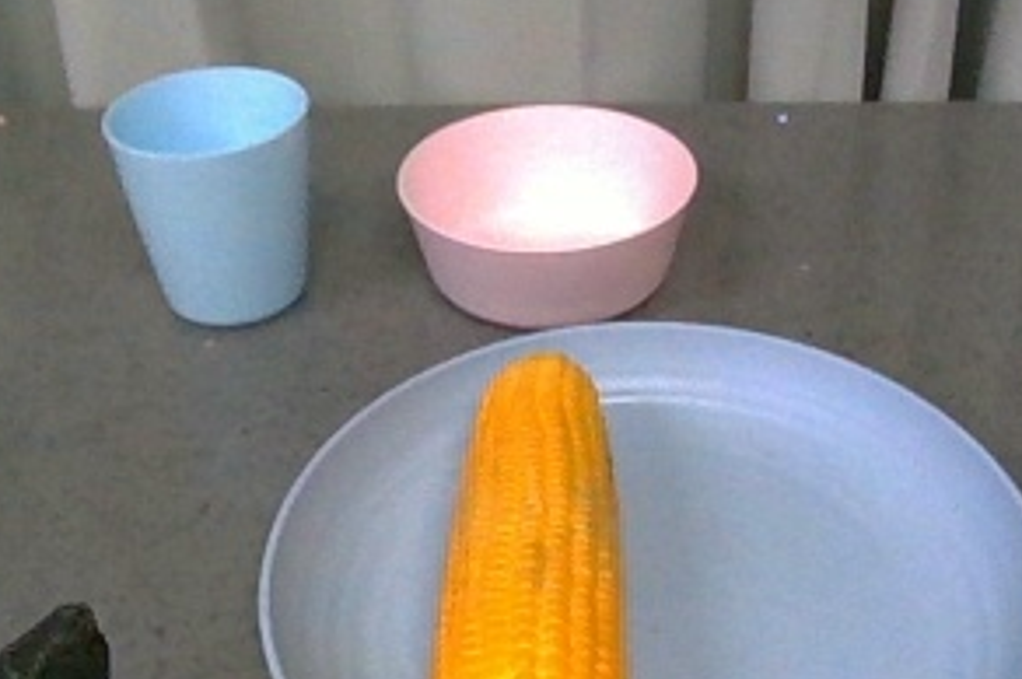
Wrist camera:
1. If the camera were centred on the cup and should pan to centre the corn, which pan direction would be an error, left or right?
Left
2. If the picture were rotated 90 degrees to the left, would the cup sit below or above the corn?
Below
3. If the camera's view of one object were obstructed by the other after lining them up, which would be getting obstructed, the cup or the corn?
The cup
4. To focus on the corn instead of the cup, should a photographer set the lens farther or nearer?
Nearer
